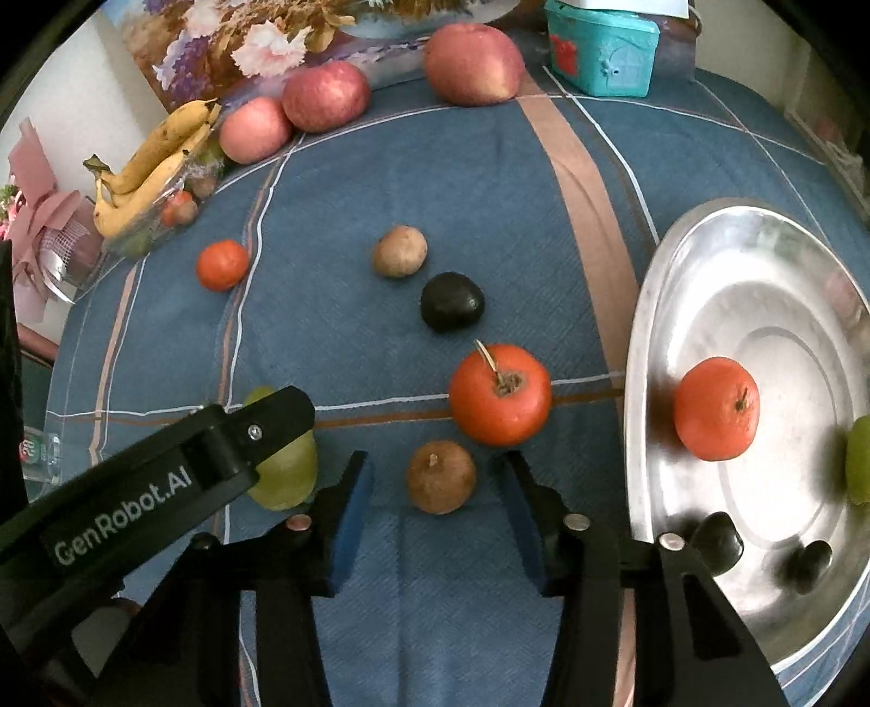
[request] Approaching the brown fruit at x=442, y=477 to sweep it over to the green fruit at x=288, y=475: come at it from the right or left, in camera terms?
[reply] Right.
[request] Answer false or true: the orange at x=717, y=403 is to the left of the green fruit at x=288, y=475.
[reply] False.
[request] With the origin at the brown fruit at x=442, y=477 and x increasing to the left in the image, is the orange at x=717, y=403's x coordinate positive or negative?
[reply] Negative.
